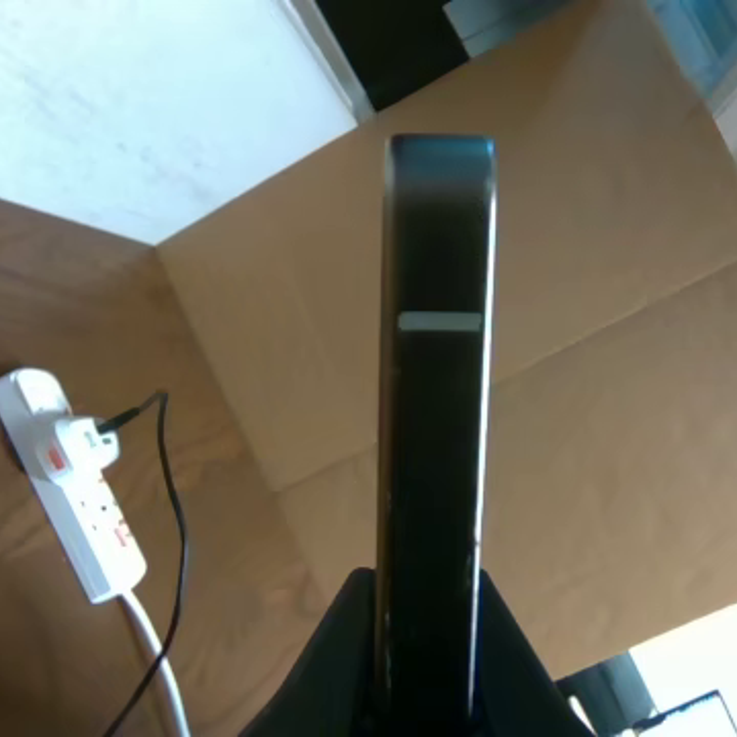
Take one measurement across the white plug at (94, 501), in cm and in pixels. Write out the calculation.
True size ≈ 20.7 cm
Edge pixels: (30, 370), (134, 583)
Apparent size = √((134 − 30)² + (583 − 370)²) = 237 px
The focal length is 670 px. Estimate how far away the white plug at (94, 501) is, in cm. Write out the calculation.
Depth = focal length × true size / apparent size = 670 × 20.7 / 237 = 58.5 cm
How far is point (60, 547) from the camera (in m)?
0.554
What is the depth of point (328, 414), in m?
0.994
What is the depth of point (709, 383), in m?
0.902
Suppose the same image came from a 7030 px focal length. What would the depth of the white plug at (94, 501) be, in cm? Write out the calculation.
Depth = focal length × true size / apparent size = 7030 × 20.7 / 237 = 614.0 cm
